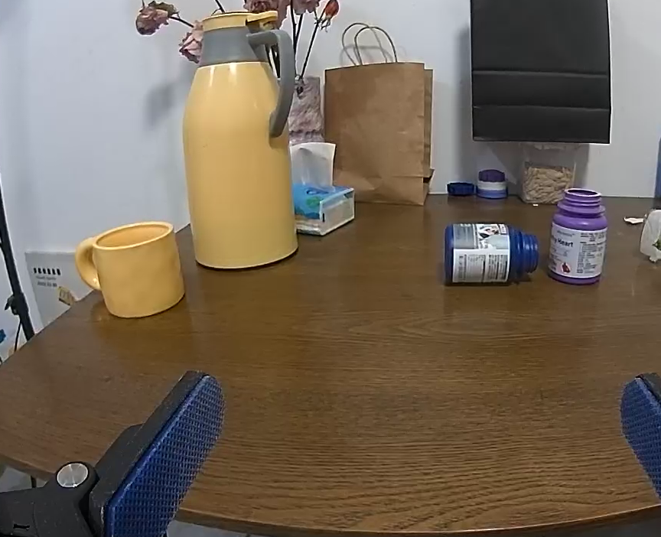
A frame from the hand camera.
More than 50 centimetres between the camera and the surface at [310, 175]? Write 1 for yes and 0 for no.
1
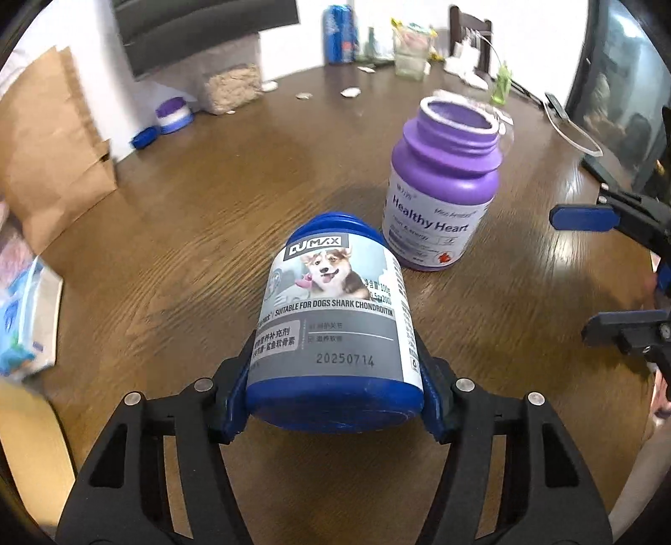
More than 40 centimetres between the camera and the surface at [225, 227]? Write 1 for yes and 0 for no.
0
